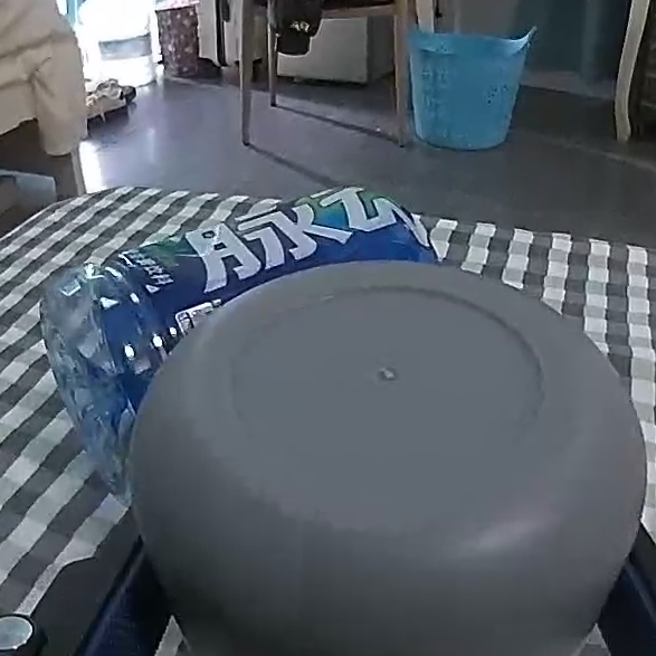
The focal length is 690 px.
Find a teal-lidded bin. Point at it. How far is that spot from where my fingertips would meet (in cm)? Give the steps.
Where the fingertips would meet: at (392, 508), depth ≈ 12.9 cm
Teal-lidded bin: at (464, 75), depth ≈ 177.8 cm
Ahead = object depth - fingertip depth = 177.8 - 12.9 = 164.9 cm
Right of the fingertips ≈ 20.9 cm
Down from the fingertips ≈ -69.2 cm
Total distance = sqrt(ahead^2 + right^2 + down^2) = sqrt(164.9^2 + 20.9^2 + (-69.2)^2) = 180.0 cm
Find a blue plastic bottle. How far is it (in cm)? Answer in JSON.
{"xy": [110, 322], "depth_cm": 16.4}
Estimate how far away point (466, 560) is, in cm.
6.7
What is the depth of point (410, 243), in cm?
20.2
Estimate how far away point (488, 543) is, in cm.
6.8
